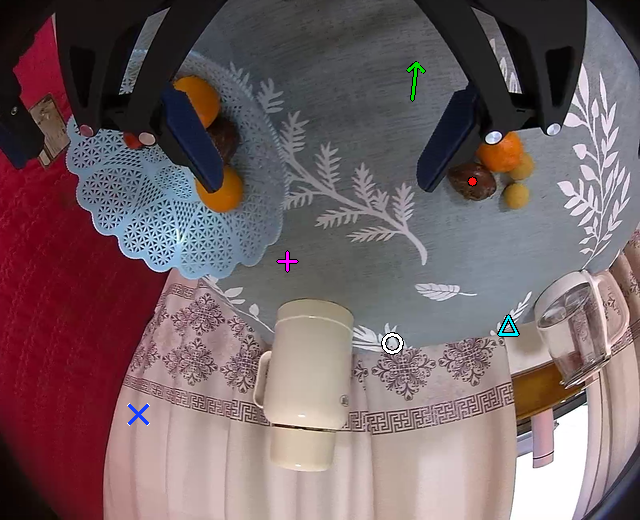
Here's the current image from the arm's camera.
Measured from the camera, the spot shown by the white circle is 437 millimetres away.
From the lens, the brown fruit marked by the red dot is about 160 millimetres away.
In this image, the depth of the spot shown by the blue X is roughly 538 millimetres.
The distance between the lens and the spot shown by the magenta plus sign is 288 millimetres.
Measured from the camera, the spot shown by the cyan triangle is 391 millimetres away.
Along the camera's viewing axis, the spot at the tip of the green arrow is 120 millimetres out.
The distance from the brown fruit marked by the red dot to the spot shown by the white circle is 356 millimetres.
